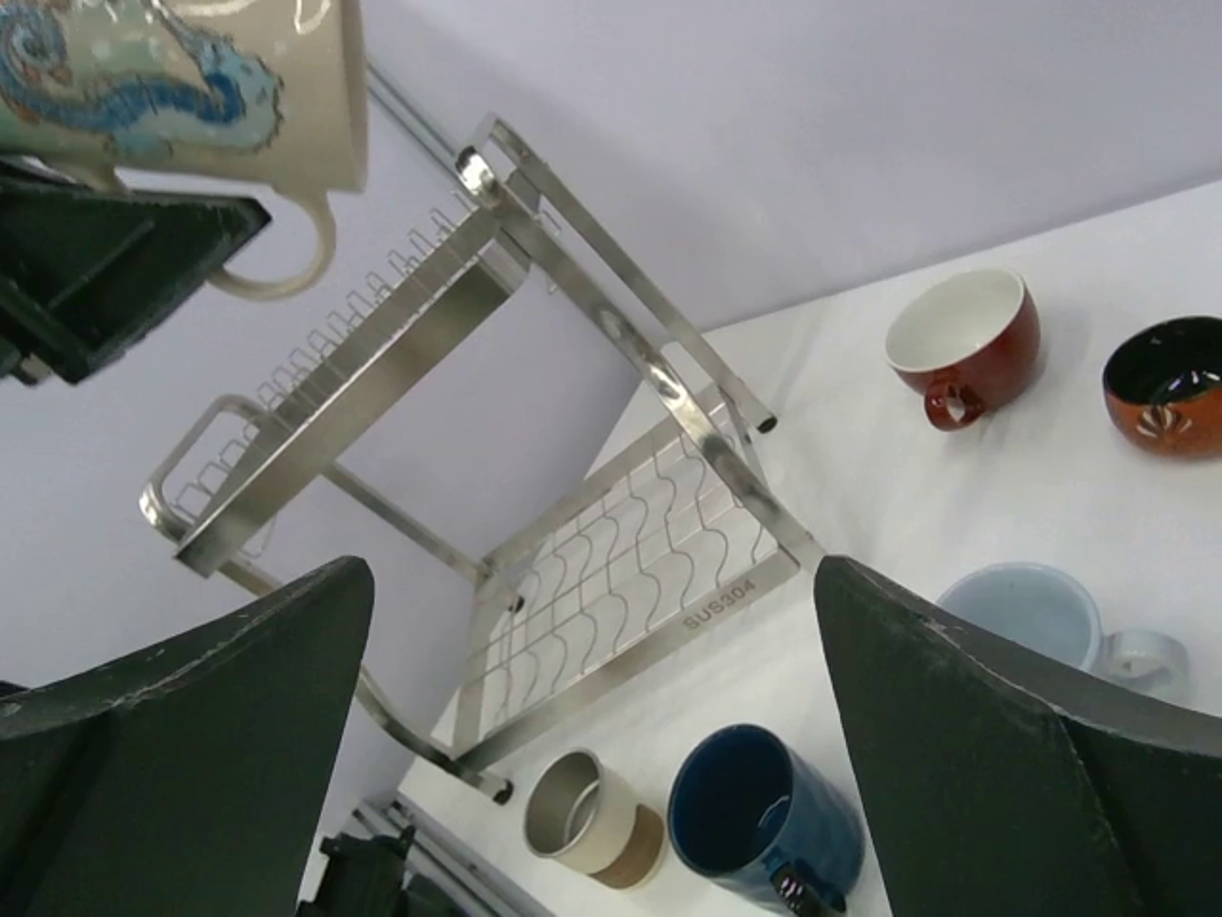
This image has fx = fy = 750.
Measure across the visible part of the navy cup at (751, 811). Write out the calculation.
Actual span ~ 11.5 cm
Edge pixels: (679, 775), (860, 866)
Span in pixels = sqrt((860 - 679)**2 + (866 - 775)**2) = 203 px
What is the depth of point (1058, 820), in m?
0.071
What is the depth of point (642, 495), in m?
0.799
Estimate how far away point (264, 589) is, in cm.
62.3
